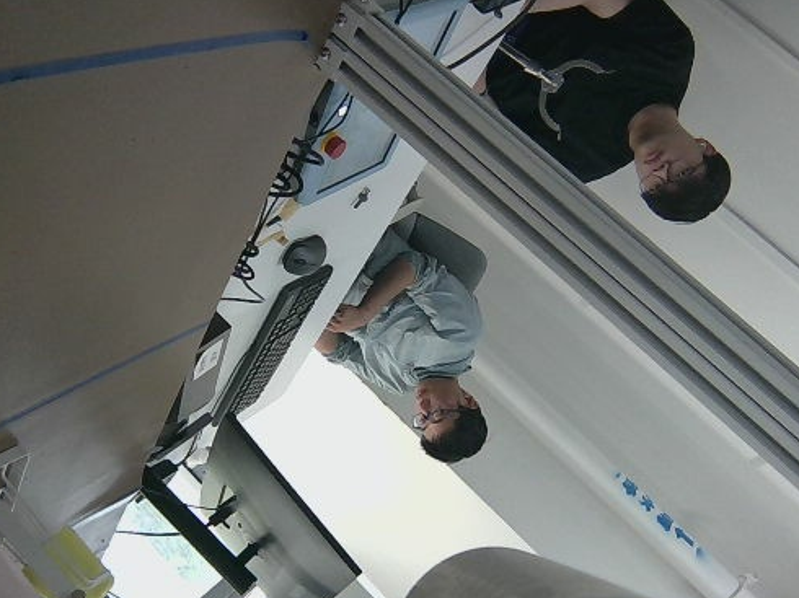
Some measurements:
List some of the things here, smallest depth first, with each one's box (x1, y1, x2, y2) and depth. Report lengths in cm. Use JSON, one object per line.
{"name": "red emergency stop button", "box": [321, 134, 347, 160], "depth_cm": 96.8}
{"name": "black computer mouse", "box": [282, 235, 326, 275], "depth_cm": 124.6}
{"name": "black keyboard", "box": [214, 266, 333, 425], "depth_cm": 141.3}

